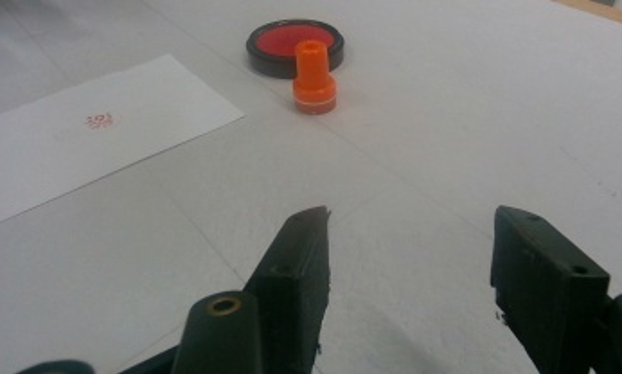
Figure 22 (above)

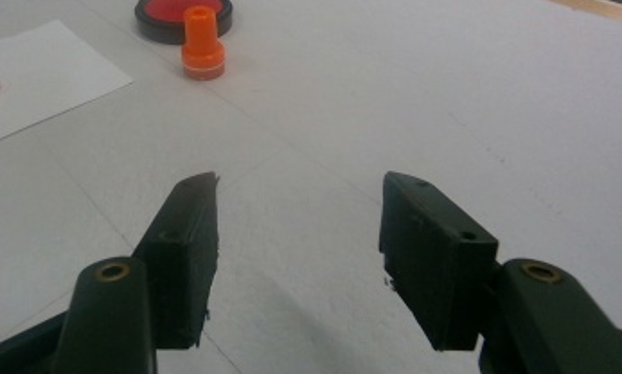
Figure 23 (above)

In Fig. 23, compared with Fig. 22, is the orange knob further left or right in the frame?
left
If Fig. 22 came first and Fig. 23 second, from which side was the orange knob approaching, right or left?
right
